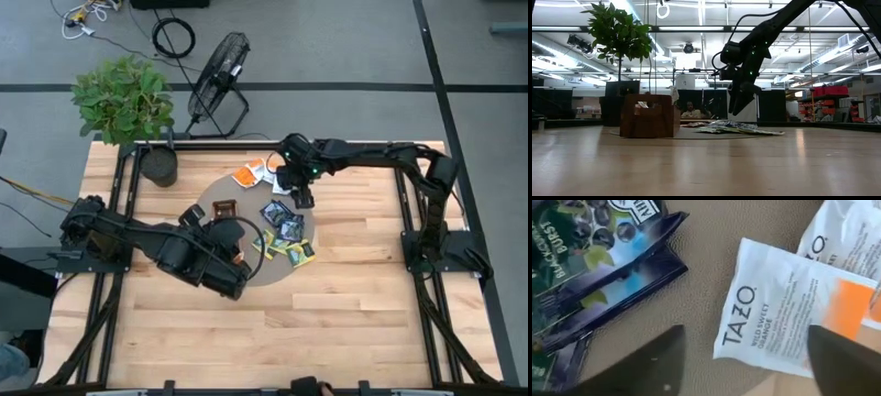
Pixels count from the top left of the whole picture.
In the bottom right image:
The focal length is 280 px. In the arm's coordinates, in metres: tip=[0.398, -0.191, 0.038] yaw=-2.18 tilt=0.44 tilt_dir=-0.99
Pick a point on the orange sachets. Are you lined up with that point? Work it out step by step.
Orange sachets: pixel (794, 309)
Going straight down, the gripper lands at: (731, 328)
Offset right in the picture: about 0.033 m
Offset up in the picture: about 0.011 m
Picture right, in the arm's axes = (cos(yaw), sin(yaw)) = (cos(-2.18), sin(-2.18)) = (-0.572, -0.820)
Picture up, in the arm's axes = (-sin(yaw), cos(yaw)) = (0.820, -0.572)
Move = offset right * picture right + offset up * picture up = 0.033 * (-0.572, -0.820) + 0.011 * (0.820, -0.572) = (-0.010, -0.033) m
Goal = tip + move = (0.398, -0.191) + (-0.010, -0.033) = (0.388, -0.224) m
Distance to move = sqrt((-0.010)^2 + (-0.033)^2) = 0.034 m
Lined up (within 0.02 m)? 0.034 >= 0.02, so no
